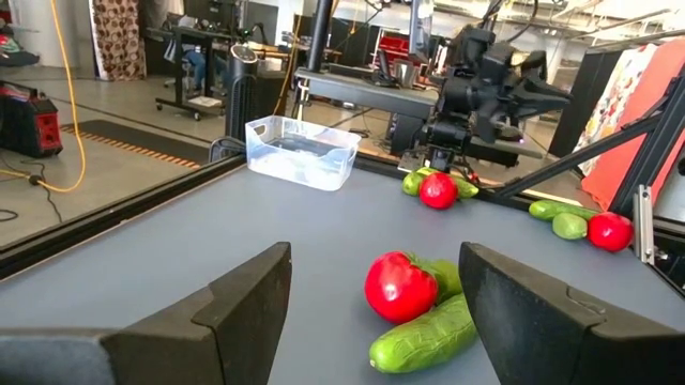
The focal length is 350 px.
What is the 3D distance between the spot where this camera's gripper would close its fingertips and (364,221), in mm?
428

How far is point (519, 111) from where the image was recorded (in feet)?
1.767

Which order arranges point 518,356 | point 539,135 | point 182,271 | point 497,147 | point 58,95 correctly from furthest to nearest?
point 539,135
point 58,95
point 497,147
point 182,271
point 518,356

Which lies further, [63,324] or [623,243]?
[623,243]

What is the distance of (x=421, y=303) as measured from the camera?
1.029 ft

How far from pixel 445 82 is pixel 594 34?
211.05 inches

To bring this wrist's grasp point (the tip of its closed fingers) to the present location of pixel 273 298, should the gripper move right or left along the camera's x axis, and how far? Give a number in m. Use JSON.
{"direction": "left", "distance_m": 0.028}

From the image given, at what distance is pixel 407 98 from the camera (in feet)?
3.308

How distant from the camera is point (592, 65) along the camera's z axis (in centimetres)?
444.1

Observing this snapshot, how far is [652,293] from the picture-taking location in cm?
48.4

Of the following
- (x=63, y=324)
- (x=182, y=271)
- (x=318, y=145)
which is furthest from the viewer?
(x=318, y=145)

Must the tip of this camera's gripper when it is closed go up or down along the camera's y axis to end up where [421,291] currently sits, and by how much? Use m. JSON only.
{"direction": "down", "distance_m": 0.067}

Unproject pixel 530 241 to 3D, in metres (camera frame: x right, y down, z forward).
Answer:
(0.308, 0.075, 0.574)

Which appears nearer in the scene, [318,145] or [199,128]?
[318,145]

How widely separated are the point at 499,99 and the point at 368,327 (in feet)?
1.322

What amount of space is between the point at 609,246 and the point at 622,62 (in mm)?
4280

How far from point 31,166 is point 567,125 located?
5.757 meters

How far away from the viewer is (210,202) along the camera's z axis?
50.7 cm

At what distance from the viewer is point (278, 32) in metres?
4.078

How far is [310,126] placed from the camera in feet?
2.488

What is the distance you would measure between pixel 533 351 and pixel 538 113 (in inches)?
21.81

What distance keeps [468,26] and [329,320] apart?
550 millimetres

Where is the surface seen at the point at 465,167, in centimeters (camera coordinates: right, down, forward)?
(25.9, -6.2, 74.9)

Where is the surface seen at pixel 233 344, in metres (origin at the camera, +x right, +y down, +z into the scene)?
(-0.021, 0.028, 0.065)

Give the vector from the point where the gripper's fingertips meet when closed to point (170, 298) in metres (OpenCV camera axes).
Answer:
(-0.173, 0.077, 0.211)

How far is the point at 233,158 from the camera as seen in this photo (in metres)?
0.653
